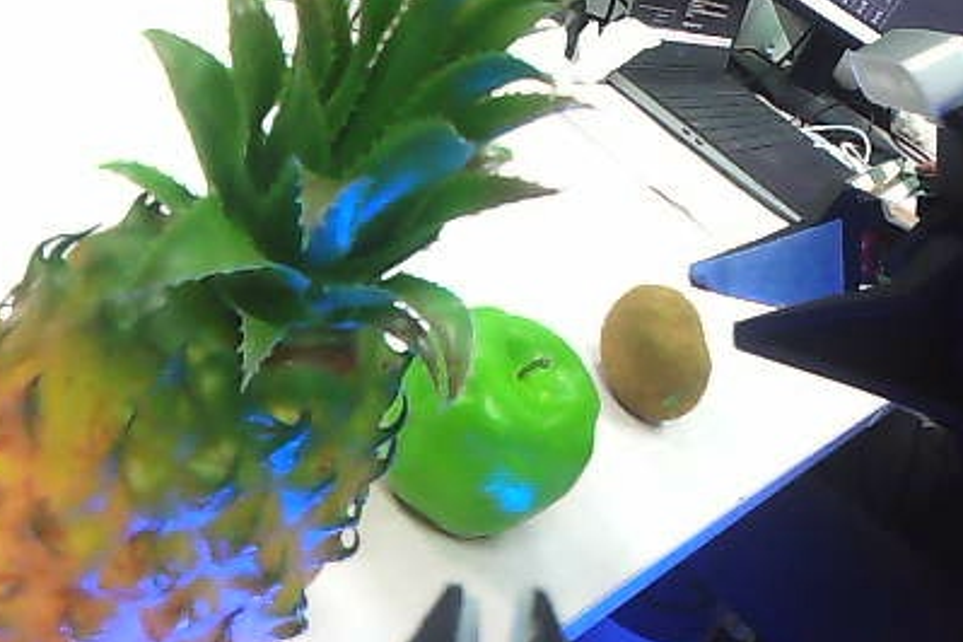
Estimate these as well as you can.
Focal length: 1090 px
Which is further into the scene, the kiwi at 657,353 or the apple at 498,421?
kiwi
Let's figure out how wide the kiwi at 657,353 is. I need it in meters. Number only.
0.057
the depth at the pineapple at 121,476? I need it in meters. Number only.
0.213
